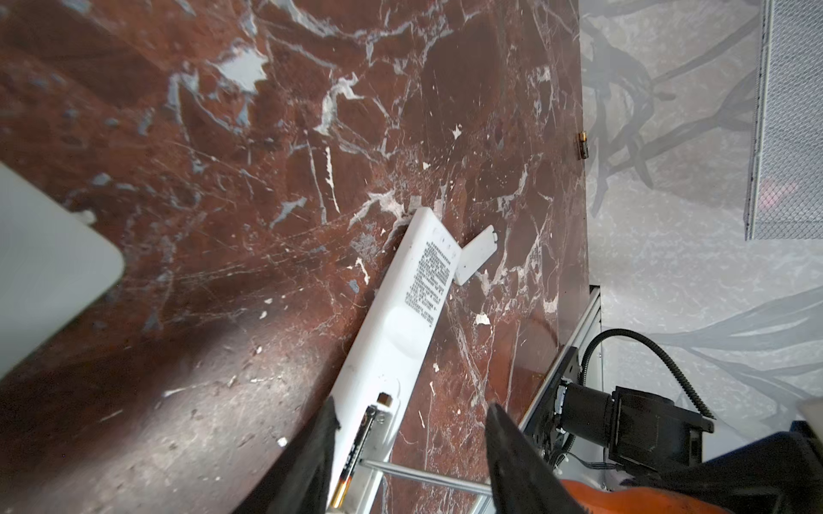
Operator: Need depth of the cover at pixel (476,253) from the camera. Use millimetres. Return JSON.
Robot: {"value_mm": 250}
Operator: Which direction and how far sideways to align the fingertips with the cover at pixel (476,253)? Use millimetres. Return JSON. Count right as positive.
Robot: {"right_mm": 61}
